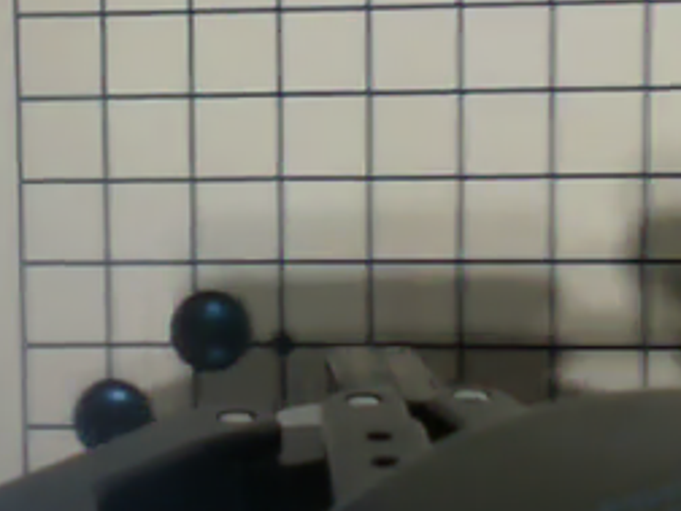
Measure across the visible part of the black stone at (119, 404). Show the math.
True size ≈ 2.2 cm
Opposite edges: (73, 425), (145, 394)
Size in the image = sqrt((145 - 73)^2 + (425 - 394)^2) = 78 px
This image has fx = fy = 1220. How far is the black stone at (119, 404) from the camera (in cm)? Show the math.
Depth = focal length * true size / size in the image = 1220 * 2.2 / 78 = 34.4 cm
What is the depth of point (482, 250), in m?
0.326
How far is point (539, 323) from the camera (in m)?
0.326
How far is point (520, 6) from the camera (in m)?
0.321
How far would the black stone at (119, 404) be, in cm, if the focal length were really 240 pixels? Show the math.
Depth = focal length * true size / size in the image = 240 * 2.2 / 78 = 6.8 cm
